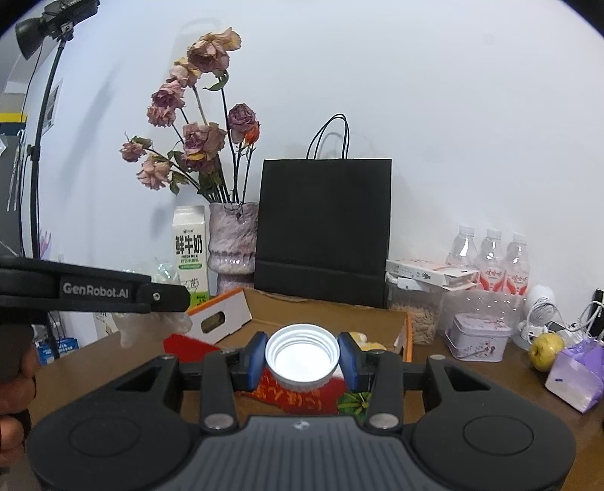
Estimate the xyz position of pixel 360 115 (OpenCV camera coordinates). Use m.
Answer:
(0.124, -0.338, 0.526)

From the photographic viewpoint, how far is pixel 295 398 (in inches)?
11.57

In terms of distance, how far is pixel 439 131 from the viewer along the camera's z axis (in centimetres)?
47.6

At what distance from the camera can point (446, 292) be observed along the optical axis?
0.473 metres

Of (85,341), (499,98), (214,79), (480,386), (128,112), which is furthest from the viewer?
(85,341)

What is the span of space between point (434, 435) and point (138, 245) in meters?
0.992

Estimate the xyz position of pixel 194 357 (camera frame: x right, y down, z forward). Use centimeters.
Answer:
(-14.2, 11.0, 33.7)

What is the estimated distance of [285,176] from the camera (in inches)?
19.86

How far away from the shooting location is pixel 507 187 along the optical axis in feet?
1.468

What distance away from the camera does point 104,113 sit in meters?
0.809

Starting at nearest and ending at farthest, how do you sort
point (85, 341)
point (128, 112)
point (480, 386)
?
point (480, 386)
point (128, 112)
point (85, 341)

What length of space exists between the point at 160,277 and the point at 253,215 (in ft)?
1.305

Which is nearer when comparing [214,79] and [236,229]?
[236,229]

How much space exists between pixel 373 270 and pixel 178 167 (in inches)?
18.49

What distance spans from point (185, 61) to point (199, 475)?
62.4cm

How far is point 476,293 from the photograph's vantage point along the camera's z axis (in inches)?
18.46

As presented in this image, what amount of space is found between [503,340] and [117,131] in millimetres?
1304

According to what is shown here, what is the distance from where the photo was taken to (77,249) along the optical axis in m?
1.020

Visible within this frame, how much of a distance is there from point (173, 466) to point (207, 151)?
0.508m

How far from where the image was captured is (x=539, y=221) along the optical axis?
431mm

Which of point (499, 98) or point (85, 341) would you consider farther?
point (85, 341)

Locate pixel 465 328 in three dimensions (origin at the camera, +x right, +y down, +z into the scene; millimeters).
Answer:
(274, 93, 411)

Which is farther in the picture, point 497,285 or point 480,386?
point 497,285
